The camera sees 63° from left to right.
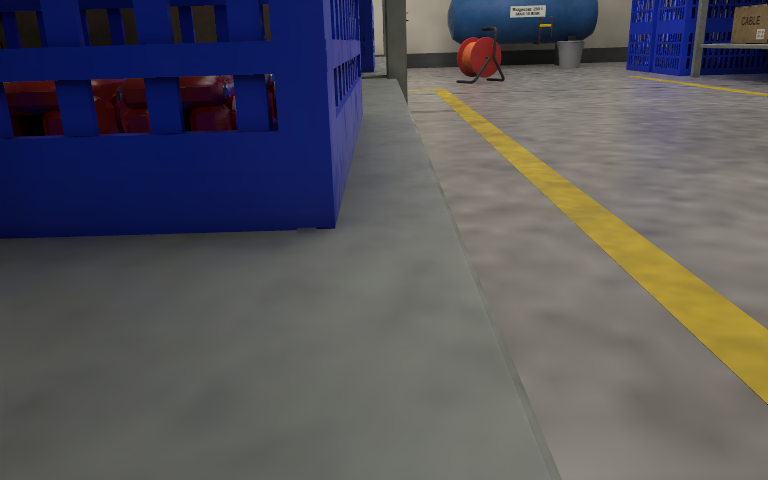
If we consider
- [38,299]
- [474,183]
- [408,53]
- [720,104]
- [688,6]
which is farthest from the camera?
[408,53]

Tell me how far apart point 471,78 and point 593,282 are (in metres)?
3.843

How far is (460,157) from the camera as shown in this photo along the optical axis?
1.456 m

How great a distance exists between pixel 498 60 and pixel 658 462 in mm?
3745

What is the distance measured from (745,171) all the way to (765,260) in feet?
1.832

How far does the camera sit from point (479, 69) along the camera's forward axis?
12.579ft

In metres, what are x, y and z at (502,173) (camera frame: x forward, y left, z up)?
(1.270, -0.240, 0.134)

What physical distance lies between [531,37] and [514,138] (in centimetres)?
420.0

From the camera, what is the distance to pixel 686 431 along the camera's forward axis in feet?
1.416

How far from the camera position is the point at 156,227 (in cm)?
25.3

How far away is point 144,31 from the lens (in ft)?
0.763

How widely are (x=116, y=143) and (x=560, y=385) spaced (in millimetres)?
380

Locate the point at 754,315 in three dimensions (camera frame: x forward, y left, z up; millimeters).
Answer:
(604, -356, -73)

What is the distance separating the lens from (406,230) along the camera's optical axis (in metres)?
0.248

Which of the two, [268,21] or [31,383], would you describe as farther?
[268,21]

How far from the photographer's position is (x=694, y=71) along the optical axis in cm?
377.0

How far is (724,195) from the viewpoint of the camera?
1048mm

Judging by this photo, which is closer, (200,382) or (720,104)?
(200,382)

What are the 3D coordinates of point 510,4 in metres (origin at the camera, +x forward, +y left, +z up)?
(5.369, -1.081, 2.013)

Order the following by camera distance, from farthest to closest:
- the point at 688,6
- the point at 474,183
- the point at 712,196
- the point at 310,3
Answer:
the point at 688,6, the point at 474,183, the point at 712,196, the point at 310,3

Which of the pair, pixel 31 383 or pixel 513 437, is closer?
pixel 513 437

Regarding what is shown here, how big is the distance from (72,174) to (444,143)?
1.459 meters

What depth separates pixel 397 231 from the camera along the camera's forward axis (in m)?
0.247
